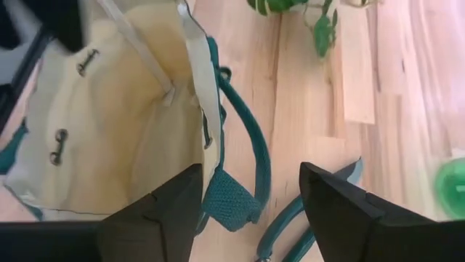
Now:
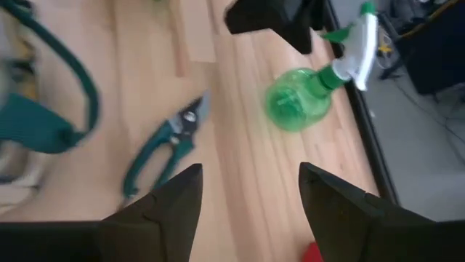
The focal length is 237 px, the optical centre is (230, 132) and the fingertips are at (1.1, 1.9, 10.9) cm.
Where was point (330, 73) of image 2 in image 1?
out of view
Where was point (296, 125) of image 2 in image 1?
out of view
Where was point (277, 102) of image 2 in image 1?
[455, 187]
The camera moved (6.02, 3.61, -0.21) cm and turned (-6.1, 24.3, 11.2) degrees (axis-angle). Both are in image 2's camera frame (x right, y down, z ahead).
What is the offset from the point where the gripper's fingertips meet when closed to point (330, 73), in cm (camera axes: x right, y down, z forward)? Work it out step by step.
In image 1: out of view, so can't triangulate
Depth by eye ≈ 28.1 cm
Right of the camera = (x - centre x) * depth / focal length = (330 - 230) * 28.1 / 237 = 11.9 cm
Down from the camera = (y - centre y) * depth / focal length = (73 - 132) * 28.1 / 237 = -7.0 cm
From the fingertips = (right, down, depth) - fingertips = (11.9, -7.0, 28.1) - (1.1, 1.9, 10.9) = (10.8, -8.9, 17.2) cm
If I closed now, would that point be between the fingertips? no
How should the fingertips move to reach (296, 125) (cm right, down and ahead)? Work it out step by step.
In image 1: out of view, so can't triangulate
Depth by eye ≈ 34.9 cm
Right of the camera = (x - centre x) * depth / focal length = (296 - 230) * 34.9 / 237 = 9.7 cm
Down from the camera = (y - centre y) * depth / focal length = (125 - 132) * 34.9 / 237 = -1.0 cm
From the fingertips = (right, down, depth) - fingertips = (9.7, -1.0, 34.9) - (1.1, 1.9, 10.9) = (8.6, -2.9, 24.0) cm
If I closed now, would that point be between the fingertips? no
